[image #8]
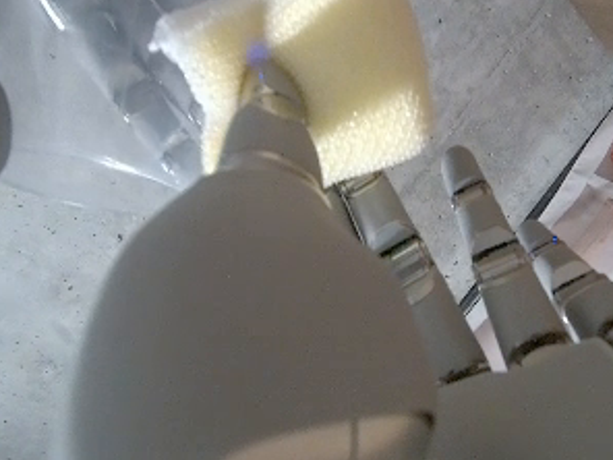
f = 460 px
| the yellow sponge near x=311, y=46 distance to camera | 120 millimetres |
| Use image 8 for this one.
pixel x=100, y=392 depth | 49 millimetres |
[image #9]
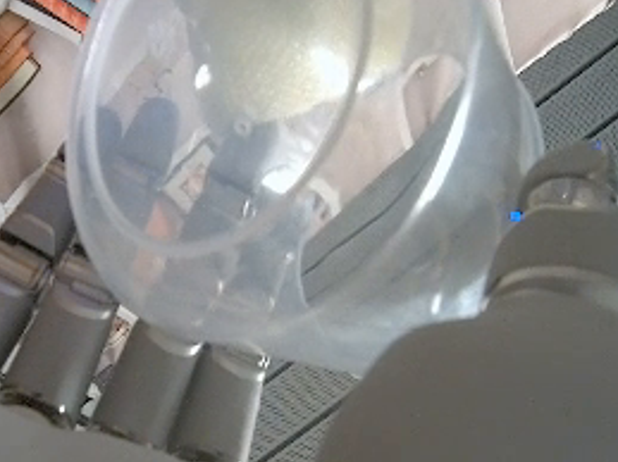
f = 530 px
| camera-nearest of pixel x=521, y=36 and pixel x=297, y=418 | pixel x=521, y=36 |
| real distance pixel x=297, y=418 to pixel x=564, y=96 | 1188 millimetres |
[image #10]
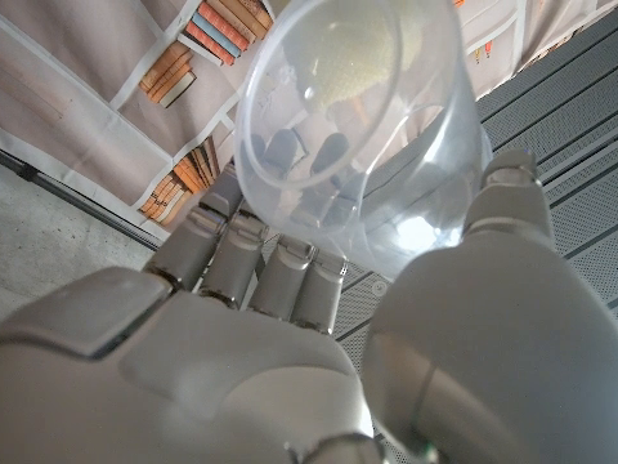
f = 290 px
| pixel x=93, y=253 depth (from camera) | 712 millimetres |
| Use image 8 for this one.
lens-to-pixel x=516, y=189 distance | 830 millimetres |
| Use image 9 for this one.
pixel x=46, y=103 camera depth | 610 millimetres |
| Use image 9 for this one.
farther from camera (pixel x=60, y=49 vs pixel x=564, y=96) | pixel x=564, y=96 |
